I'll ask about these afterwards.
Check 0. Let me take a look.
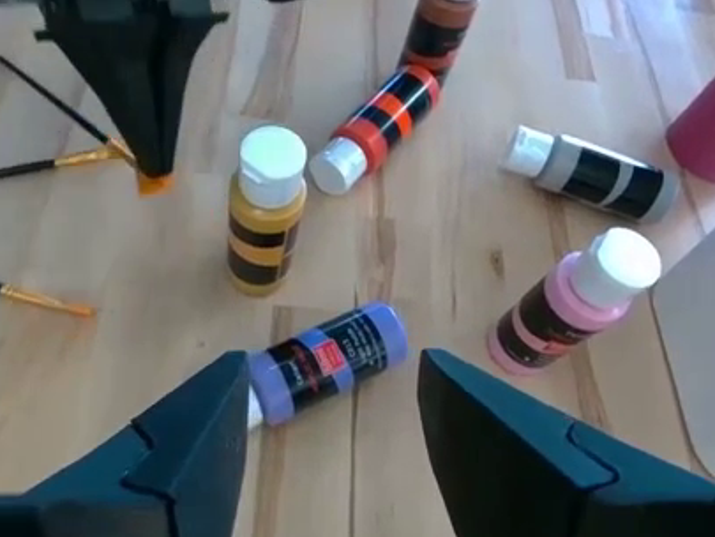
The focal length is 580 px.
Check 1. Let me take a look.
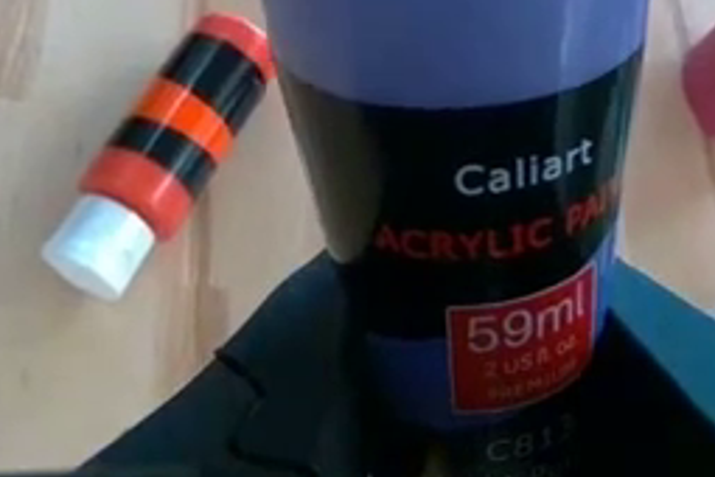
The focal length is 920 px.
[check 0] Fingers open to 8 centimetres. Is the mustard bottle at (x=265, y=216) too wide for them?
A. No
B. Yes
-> A. No
